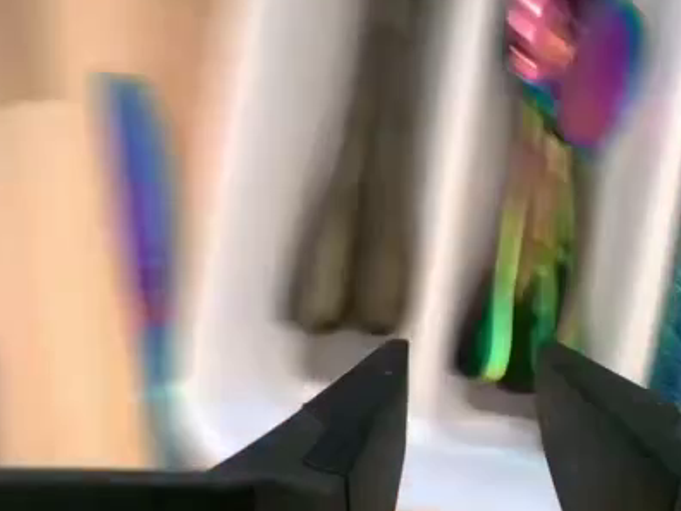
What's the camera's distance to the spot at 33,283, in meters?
0.215m.
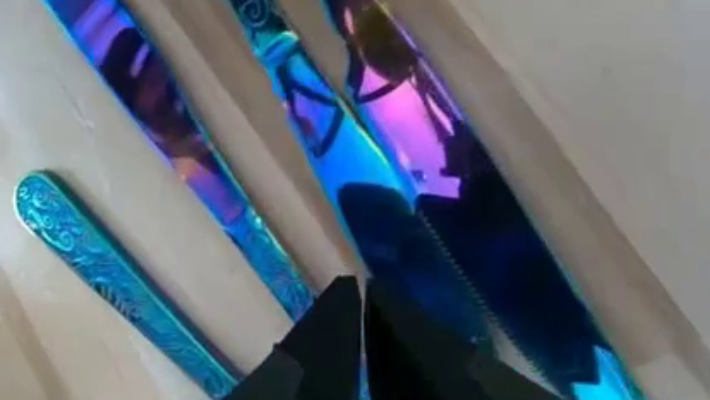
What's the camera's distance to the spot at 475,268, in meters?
0.129m.
